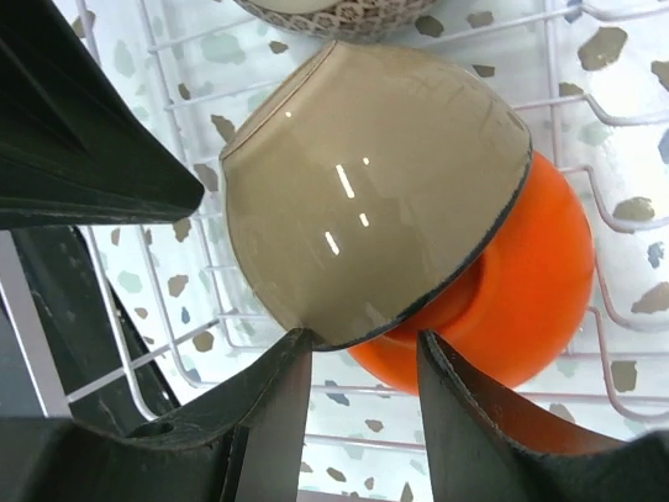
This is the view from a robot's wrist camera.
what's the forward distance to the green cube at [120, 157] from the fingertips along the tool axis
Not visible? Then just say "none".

none

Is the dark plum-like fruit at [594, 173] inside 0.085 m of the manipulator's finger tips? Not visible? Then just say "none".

none

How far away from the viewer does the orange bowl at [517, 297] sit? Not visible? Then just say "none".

0.162 m

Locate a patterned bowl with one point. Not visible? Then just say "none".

[357, 8]

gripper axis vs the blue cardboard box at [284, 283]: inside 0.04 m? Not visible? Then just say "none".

none

